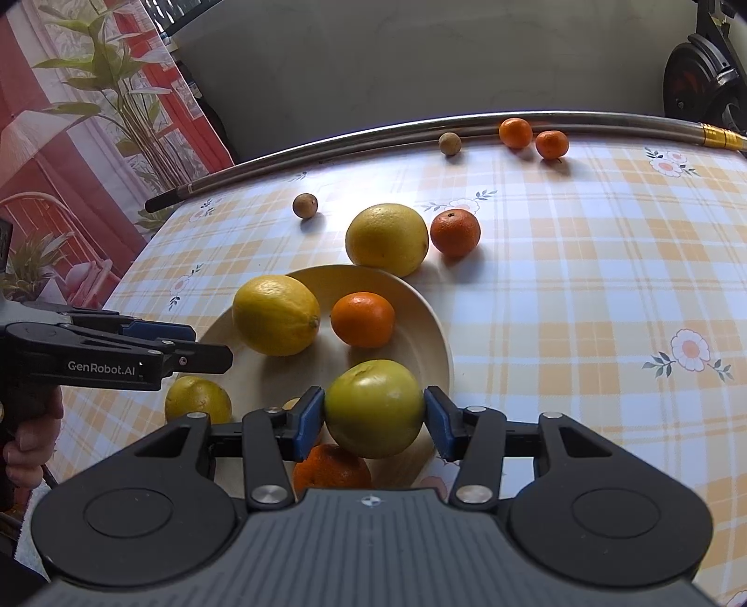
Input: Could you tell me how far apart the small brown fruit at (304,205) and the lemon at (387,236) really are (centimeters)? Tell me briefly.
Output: My estimate is 15.6 cm.
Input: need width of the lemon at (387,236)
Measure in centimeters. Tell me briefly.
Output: 5.7 cm, roughly.
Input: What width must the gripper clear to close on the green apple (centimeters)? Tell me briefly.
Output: Looks like 3.7 cm.
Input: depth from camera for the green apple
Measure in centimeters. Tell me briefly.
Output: Its depth is about 12.0 cm.
